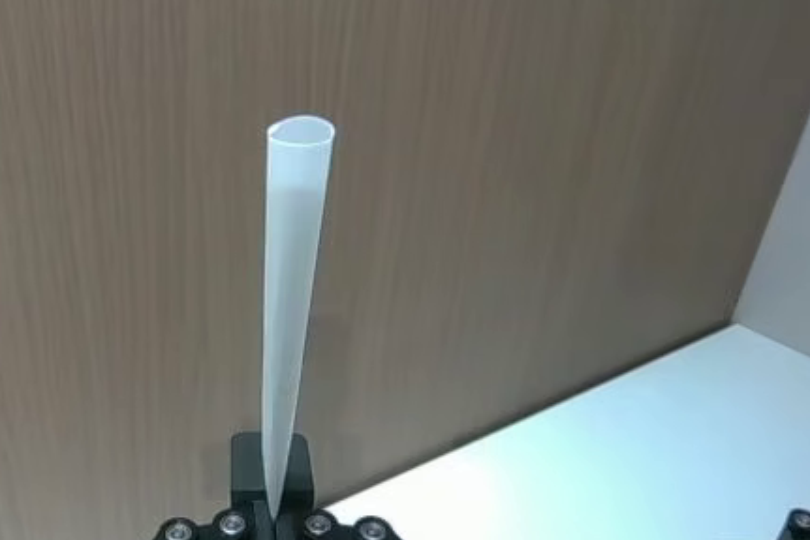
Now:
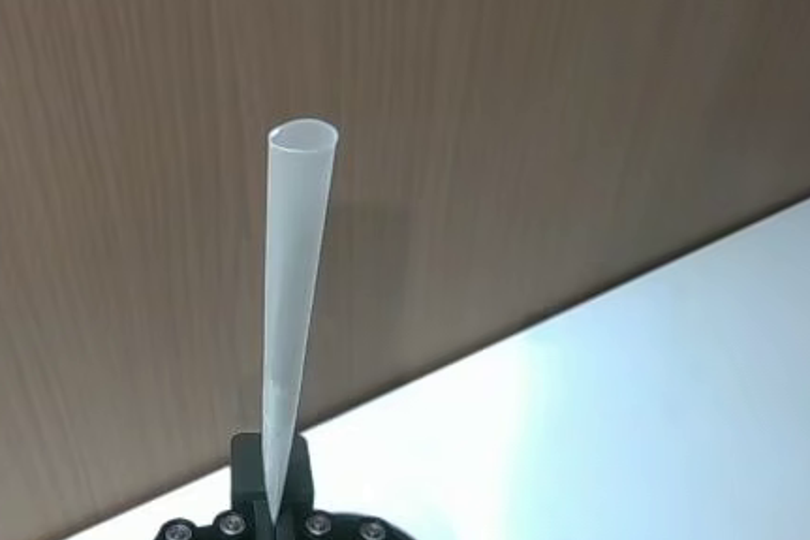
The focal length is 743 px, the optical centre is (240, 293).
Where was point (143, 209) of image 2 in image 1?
[115, 327]
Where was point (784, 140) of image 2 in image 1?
[682, 282]
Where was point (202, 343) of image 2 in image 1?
[159, 451]
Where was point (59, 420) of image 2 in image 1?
[19, 522]
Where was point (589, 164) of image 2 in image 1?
[512, 298]
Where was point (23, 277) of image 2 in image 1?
[0, 385]
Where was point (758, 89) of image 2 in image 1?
[656, 238]
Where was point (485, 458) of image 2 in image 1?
out of view
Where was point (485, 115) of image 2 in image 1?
[421, 254]
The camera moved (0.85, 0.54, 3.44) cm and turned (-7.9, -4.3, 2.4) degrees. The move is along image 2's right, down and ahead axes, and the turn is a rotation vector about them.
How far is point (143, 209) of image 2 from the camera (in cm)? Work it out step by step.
In image 1: (115, 327)
Lens distortion: small
Without the rotation = (115, 327) rotated by (7.9, 4.3, -2.4) degrees = (171, 229)
Shift in x = 171 - 143 = 28 px
Pixels from centre = 171 - 240 = -69 px
Depth = (focal length * move right - pixels from centre * move ahead) / shift = (743 * 0.85 - (-69) * 3.44) / 28 = (631.55 - (-237.36)) / 28 = 868.91 / 28 = 31.0 cm
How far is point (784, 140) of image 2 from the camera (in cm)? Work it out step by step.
In image 1: (682, 282)
Lens distortion: too large to triangulate
Estimated depth ~ 55.1 cm
